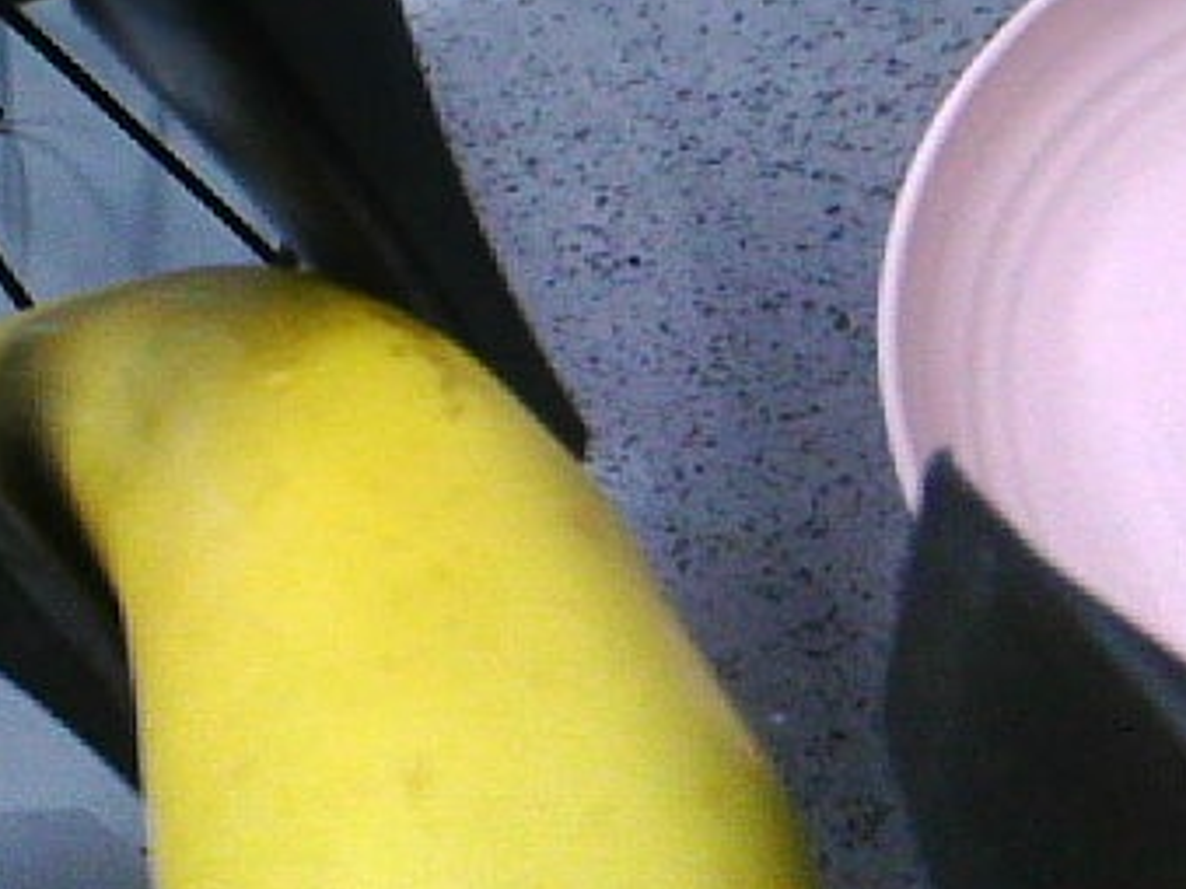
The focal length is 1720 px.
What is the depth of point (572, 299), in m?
0.34
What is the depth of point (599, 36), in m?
0.37
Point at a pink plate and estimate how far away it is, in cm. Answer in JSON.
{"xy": [1177, 309], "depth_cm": 30.3}
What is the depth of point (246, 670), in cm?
11.3
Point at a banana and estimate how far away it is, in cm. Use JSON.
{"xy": [477, 827], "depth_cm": 9.3}
